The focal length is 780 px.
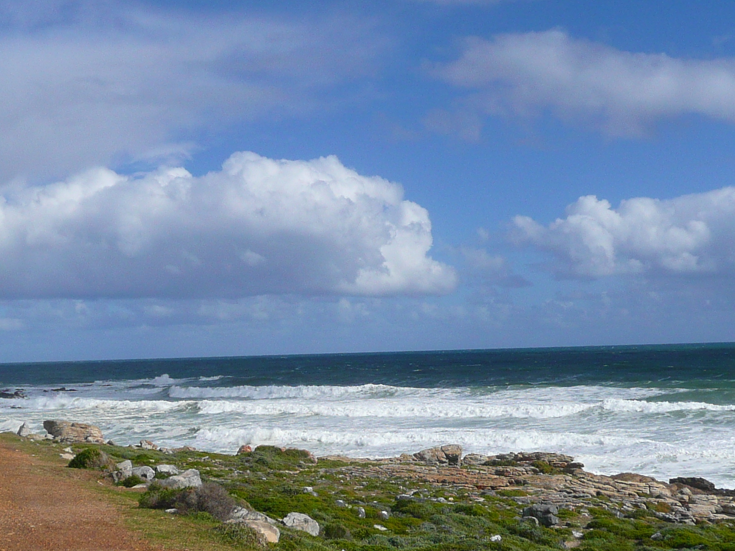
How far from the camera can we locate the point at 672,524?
20.6 meters

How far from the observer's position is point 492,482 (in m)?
27.0

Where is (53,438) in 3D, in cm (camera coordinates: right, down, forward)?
(-1473, 781, 3671)

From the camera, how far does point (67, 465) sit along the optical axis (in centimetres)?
2401

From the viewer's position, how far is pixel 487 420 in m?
47.1

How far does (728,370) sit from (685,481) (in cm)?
5614

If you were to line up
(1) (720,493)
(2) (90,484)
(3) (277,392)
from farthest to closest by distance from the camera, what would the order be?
(3) (277,392) → (1) (720,493) → (2) (90,484)

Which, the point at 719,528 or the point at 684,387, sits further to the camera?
the point at 684,387

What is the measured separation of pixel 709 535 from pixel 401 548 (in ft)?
28.4

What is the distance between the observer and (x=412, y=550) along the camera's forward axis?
1515 cm

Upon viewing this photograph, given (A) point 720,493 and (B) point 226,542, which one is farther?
(A) point 720,493

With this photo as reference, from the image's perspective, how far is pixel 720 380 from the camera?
66.6 m

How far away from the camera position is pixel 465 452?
3666 centimetres

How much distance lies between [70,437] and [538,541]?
2648 cm

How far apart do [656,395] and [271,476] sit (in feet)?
123

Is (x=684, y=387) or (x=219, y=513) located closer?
(x=219, y=513)

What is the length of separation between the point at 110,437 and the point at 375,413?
1737 centimetres

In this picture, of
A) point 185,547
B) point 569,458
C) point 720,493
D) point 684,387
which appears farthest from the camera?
point 684,387

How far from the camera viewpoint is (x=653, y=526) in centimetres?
1991

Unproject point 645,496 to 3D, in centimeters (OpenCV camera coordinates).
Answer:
(924, 743, 2522)

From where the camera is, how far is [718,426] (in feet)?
129

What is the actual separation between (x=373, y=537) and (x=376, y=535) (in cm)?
35

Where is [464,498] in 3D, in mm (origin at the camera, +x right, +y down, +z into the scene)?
(2991, 6907, 23448)
